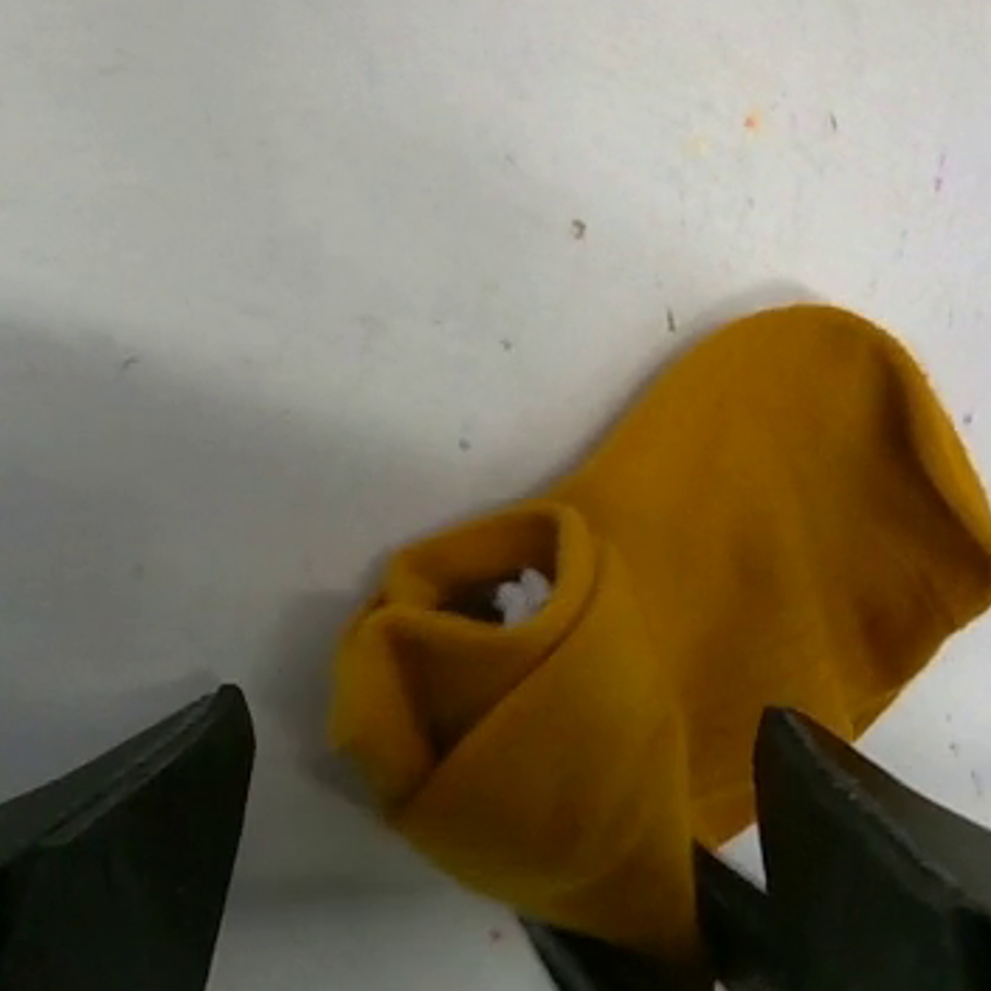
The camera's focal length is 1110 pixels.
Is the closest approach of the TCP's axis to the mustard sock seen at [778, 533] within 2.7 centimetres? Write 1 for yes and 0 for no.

0

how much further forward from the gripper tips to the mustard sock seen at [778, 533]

5.5 centimetres.

